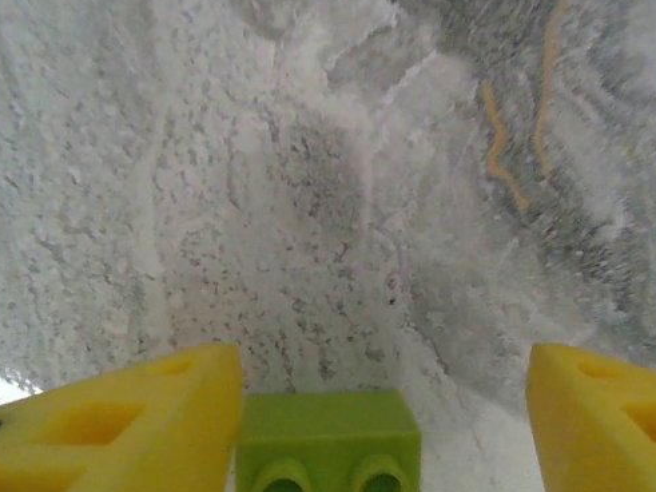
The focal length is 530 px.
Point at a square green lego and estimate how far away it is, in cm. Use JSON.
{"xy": [350, 443], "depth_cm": 8.8}
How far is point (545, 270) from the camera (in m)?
0.115
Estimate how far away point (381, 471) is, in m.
0.086
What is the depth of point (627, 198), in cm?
11.8
